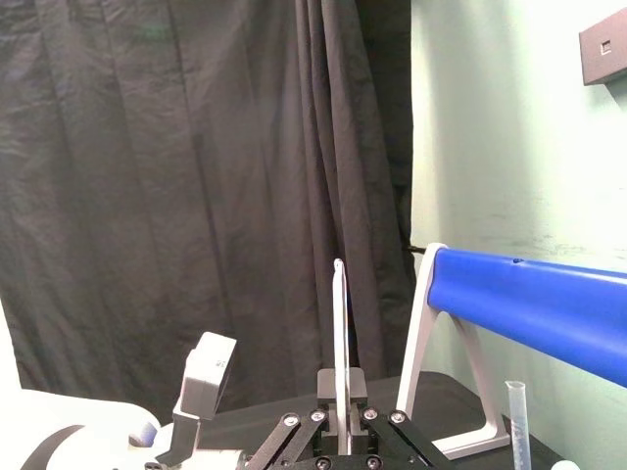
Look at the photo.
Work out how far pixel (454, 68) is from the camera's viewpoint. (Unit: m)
1.019 m
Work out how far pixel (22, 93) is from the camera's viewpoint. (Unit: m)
1.117 m
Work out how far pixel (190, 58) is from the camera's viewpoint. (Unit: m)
1.106 m
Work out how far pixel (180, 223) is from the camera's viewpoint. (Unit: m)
1.135 m
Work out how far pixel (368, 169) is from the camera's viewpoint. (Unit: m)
0.858 m
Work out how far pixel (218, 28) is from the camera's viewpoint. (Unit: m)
1.101 m
